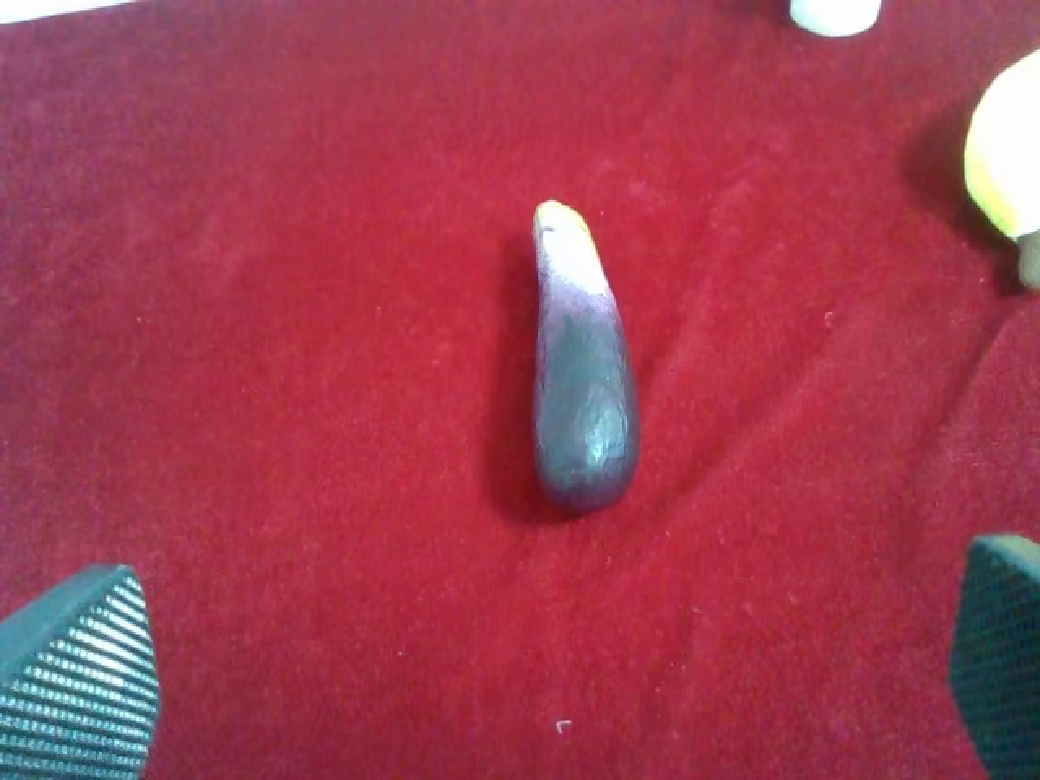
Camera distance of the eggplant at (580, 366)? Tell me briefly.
I'd estimate 388 mm.

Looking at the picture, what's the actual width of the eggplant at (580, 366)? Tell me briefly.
About 37 mm.

